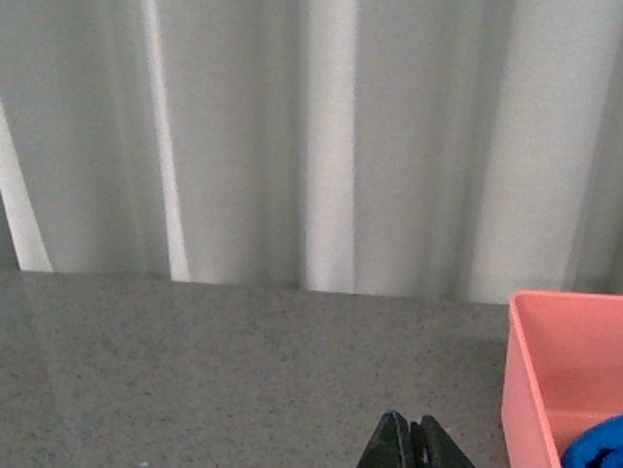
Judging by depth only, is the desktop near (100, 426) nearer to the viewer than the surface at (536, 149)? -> yes
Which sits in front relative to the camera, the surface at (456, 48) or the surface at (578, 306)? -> the surface at (578, 306)
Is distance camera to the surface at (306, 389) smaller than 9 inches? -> no
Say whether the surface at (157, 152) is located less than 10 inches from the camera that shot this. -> no
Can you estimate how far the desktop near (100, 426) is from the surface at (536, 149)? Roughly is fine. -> 16 inches
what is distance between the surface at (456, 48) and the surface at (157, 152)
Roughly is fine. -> 11 inches
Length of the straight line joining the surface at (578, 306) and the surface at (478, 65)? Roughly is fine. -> 9 inches
